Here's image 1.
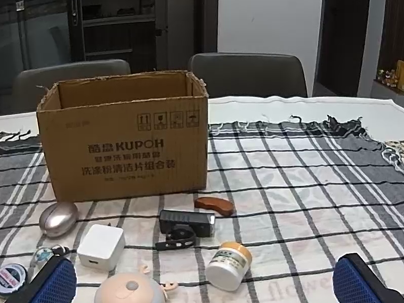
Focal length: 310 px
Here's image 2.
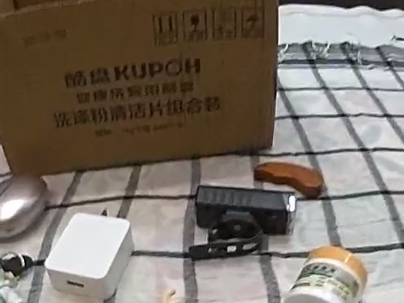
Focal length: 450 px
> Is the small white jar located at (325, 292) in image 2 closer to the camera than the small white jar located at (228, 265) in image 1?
yes
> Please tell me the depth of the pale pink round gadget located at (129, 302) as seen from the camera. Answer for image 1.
27 cm
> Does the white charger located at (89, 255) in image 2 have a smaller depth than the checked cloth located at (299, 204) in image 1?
yes
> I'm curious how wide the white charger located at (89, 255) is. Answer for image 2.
5 cm
